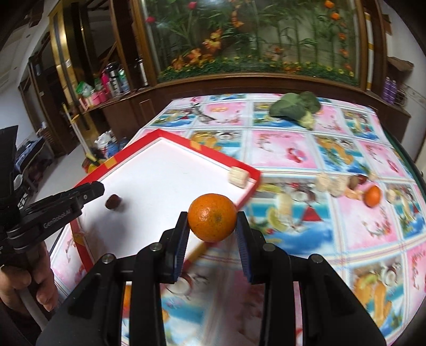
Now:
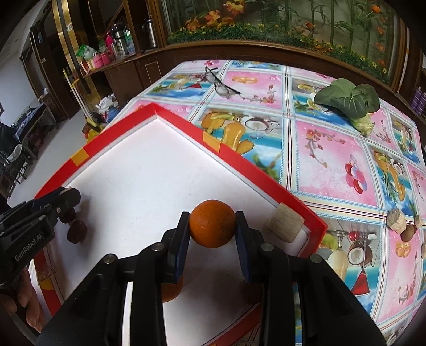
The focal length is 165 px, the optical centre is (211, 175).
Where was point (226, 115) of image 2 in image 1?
[206, 134]
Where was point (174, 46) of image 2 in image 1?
[163, 84]
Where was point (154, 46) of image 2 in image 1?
[146, 84]
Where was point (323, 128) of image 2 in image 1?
[273, 131]
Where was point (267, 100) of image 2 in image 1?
[234, 121]
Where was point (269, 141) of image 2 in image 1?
[232, 144]
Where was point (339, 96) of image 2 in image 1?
[285, 107]
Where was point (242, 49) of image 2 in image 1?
[222, 82]
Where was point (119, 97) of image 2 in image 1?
[117, 133]
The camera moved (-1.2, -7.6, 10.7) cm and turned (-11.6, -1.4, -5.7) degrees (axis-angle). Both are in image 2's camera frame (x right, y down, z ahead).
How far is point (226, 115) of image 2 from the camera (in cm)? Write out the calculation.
In image 1: (206, 134)
Lens distortion: small
With the camera's turn undone = (206, 134) rotated by (11.6, 1.4, 5.7) degrees = (216, 96)
Parallax in y = 96 - 115 = -19 px
Pixels from centre = 96 - 175 = -79 px
Depth = (focal length · move down - pixels from centre · move ahead) / parallax = (165 · (-7.6) - (-79) · 10.7) / (-19) = (-1254 - (-845.3)) / (-19) = -408.7 / (-19) = 21.5 cm
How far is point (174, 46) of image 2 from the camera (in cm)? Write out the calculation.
In image 1: (163, 84)
Lens distortion: too large to triangulate
Depth ≈ 84.2 cm
